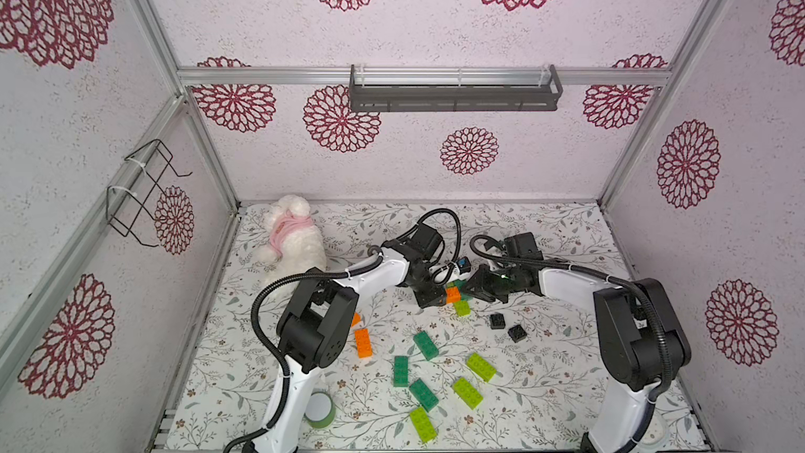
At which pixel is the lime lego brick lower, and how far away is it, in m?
(469, 394), 0.849 m
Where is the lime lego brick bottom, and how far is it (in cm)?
(423, 425), 80.8 cm
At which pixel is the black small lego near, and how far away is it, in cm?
(517, 333), 94.1 cm
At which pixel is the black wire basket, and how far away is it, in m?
(122, 207), 0.736 m
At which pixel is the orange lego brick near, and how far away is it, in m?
(365, 350), 0.916 m
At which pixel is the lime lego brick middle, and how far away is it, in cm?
(478, 365), 89.3 cm
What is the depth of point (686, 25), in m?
0.870
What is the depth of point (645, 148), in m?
1.086
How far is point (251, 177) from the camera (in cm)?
120.9
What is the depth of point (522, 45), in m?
0.910
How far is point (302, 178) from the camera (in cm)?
120.6
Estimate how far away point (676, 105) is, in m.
0.974
